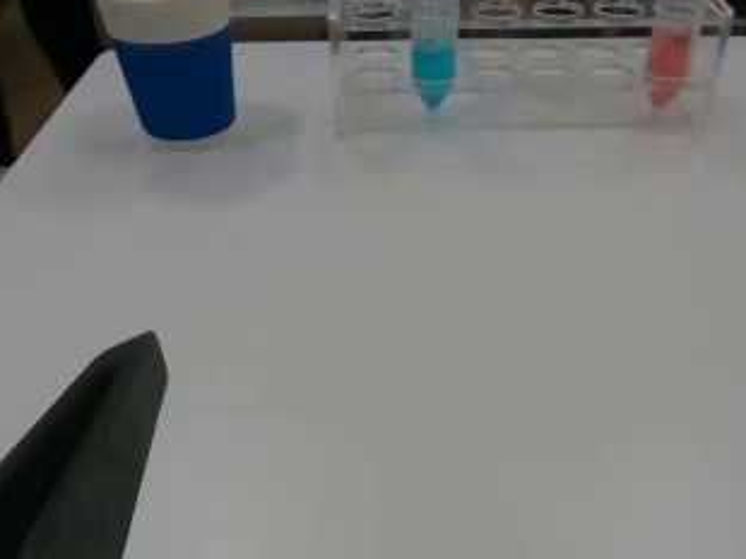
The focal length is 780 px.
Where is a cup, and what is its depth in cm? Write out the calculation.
Location: (172, 25)
Opposite edges: (116, 54), (229, 49)
Size in the image = √((229 − 116)² + (54 − 49)²) = 113 px
Actual size ≈ 6.4 cm
Distance from the camera = focal length × actual size ÷ size in the image = 780 × 6.4 ÷ 113 = 44.2 cm
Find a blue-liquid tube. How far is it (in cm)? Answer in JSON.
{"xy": [429, 83], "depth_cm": 47.6}
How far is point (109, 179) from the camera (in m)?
0.455
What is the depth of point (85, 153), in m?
0.481
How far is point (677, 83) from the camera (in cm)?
47.7
